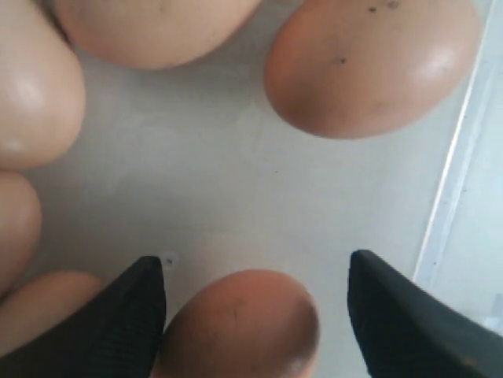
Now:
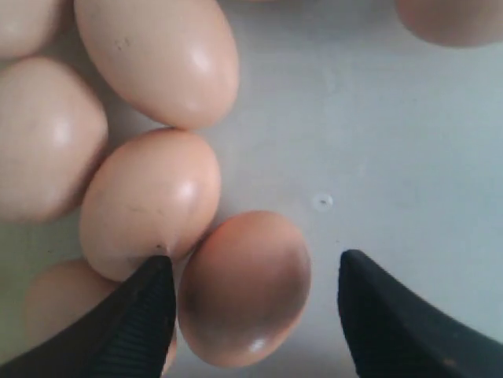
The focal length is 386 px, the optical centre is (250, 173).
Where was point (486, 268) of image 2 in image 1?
[326, 340]
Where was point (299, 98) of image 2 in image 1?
[164, 145]
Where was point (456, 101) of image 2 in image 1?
[318, 175]
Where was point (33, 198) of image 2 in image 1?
out of view
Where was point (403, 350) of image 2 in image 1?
on the gripper
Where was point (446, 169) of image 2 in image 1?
[302, 240]
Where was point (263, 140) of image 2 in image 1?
[116, 184]
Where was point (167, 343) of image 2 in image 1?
on the gripper
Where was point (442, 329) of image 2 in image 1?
on the gripper
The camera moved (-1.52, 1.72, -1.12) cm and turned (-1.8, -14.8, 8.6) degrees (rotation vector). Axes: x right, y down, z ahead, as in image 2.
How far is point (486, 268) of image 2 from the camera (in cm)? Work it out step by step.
Match in image 1: (326, 340)
Lens distortion: small
With the camera's turn undone = (326, 340) rotated by (1.8, 14.8, -8.6) degrees = (462, 319)
Shift in y = 319 - 268 = 51 px
Pixels from centre = 319 - 173 = 146 px
Depth = (focal length * move down - pixels from centre * move ahead) / shift = (386 * 1.72 - 146 * (-1.12)) / 51 = (663.92 - (-163.52)) / 51 = 827.44 / 51 = 16.2 cm
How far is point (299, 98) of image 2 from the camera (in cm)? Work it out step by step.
Match in image 1: (164, 145)
Lens distortion: small
With the camera's turn undone = (164, 145) rotated by (1.8, 14.8, -8.6) degrees = (261, 139)
Shift in y = 139 - 98 = 41 px
Pixels from centre = 139 - 173 = -34 px
Depth = (focal length * move down - pixels from centre * move ahead) / shift = (386 * 1.72 - (-34) * (-1.12)) / 41 = (663.92 - 38.08) / 41 = 625.84 / 41 = 15.3 cm
